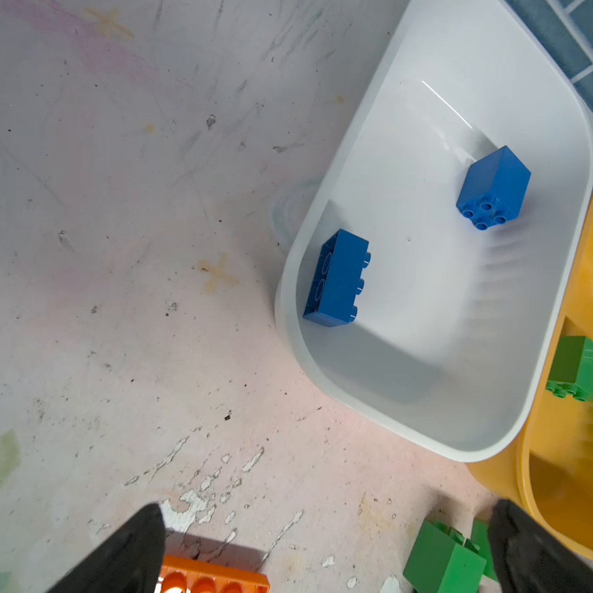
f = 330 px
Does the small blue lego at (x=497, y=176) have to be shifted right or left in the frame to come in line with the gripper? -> left
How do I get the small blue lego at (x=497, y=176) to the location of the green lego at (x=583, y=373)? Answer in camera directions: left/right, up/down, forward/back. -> 0.080 m to the right, 0.134 m down, 0.025 m forward
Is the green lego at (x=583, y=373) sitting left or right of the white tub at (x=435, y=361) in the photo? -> right
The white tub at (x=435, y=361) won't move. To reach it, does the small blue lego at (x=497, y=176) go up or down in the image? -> down
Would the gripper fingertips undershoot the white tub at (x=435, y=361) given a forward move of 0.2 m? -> no
